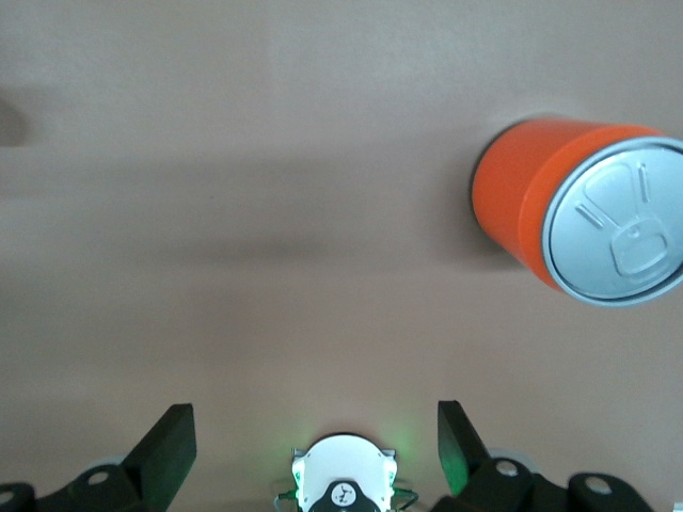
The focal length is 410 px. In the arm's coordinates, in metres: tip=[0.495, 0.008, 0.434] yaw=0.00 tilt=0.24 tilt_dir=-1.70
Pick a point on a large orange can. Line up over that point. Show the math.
Large orange can: pixel (580, 197)
Going straight down, the gripper lands at: (342, 192)
Offset right in the image ≈ 0.221 m
Offset up in the image ≈ 0.033 m
Image right, in the arm's axes = (cos(yaw), sin(yaw)) = (cos(0.00), sin(0.00)) = (1.000, 0.000)
Image up, in the arm's axes = (-sin(yaw), cos(yaw)) = (0.000, 1.000)
Move = offset right × image right + offset up × image up = 0.221 × (1.000, 0.000) + 0.033 × (0.000, 1.000) = (0.221, 0.033) m
Target = tip + move = (0.495, 0.008) + (0.221, 0.033) = (0.716, 0.041) m
Distance to move = √(0.221² + 0.033²) = 0.223 m
Lined up to begin with (within 0.02 m)? 0.223 ≥ 0.02, so no
